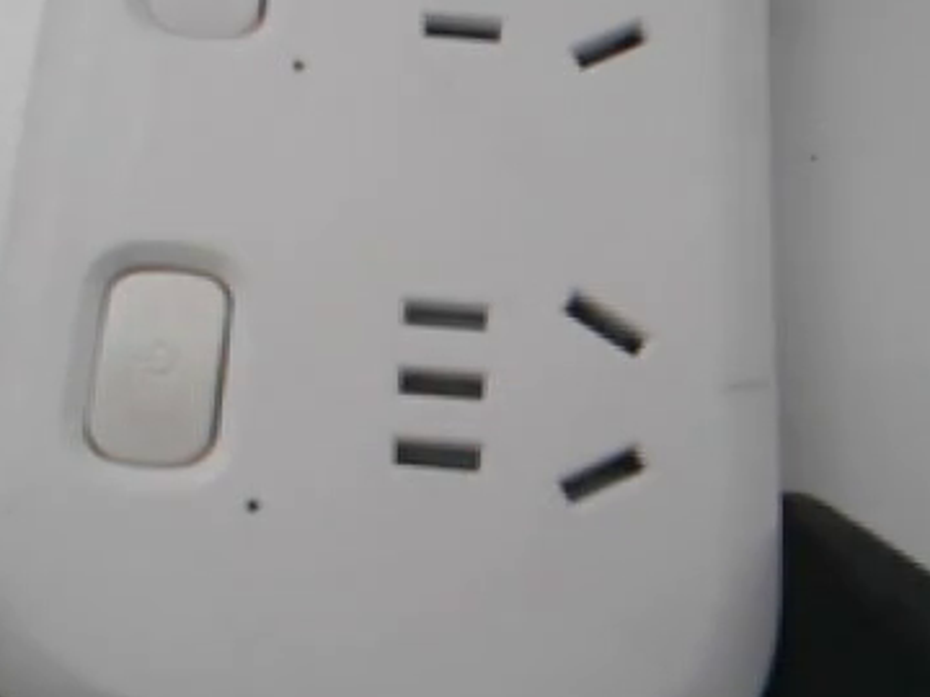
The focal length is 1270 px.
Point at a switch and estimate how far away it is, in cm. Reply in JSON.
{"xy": [158, 365], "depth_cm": 10.0}
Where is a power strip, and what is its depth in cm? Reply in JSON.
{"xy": [375, 442], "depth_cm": 9.8}
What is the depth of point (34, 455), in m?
0.097
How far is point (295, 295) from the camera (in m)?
0.102
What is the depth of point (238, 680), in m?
0.094
